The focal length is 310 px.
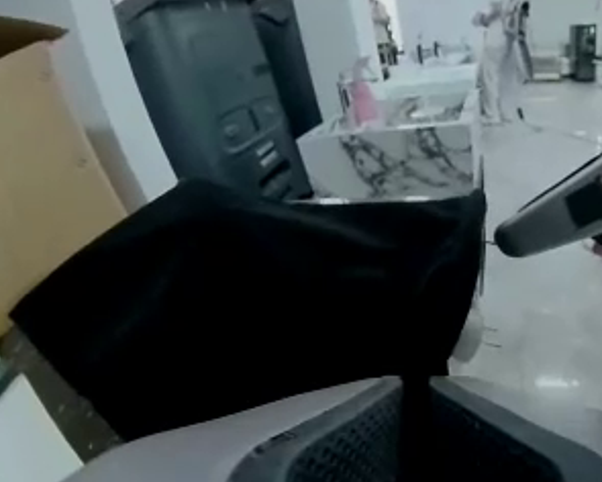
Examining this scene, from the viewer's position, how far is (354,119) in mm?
926

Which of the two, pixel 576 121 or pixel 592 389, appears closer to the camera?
pixel 592 389

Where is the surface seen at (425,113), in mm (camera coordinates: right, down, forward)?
(338, -372, 795)

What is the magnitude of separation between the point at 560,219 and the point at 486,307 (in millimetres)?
1153

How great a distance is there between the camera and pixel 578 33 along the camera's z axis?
2.958 meters

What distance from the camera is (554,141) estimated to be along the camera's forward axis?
198.4 cm

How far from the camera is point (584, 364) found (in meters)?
0.707

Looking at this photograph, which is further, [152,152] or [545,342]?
[545,342]

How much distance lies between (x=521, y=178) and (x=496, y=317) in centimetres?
126.7

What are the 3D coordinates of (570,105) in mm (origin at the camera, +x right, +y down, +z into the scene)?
(3086, -1682, 2544)

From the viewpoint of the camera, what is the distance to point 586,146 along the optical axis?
1752 mm

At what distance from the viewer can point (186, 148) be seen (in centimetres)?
97.7

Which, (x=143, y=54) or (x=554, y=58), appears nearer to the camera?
(x=143, y=54)

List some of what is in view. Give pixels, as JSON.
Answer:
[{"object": "limp black cloth bag", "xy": [239, 301]}]

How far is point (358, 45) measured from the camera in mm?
1057

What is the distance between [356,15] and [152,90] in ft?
2.498

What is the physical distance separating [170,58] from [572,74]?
574.5cm

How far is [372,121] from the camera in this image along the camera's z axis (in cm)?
96.6
